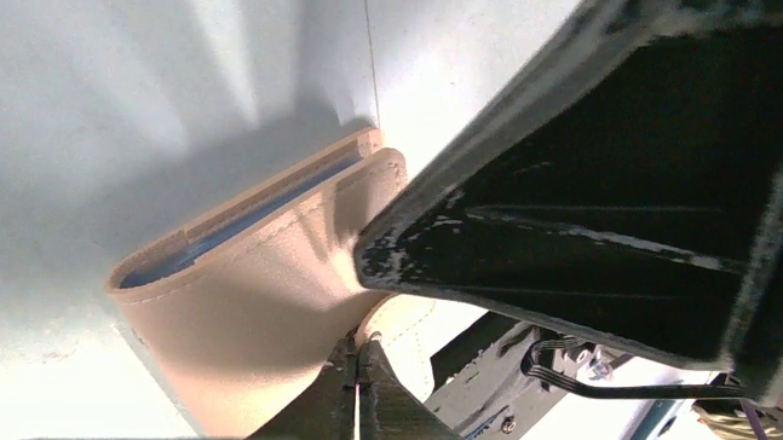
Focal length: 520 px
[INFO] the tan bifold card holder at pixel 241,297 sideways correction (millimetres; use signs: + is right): -27
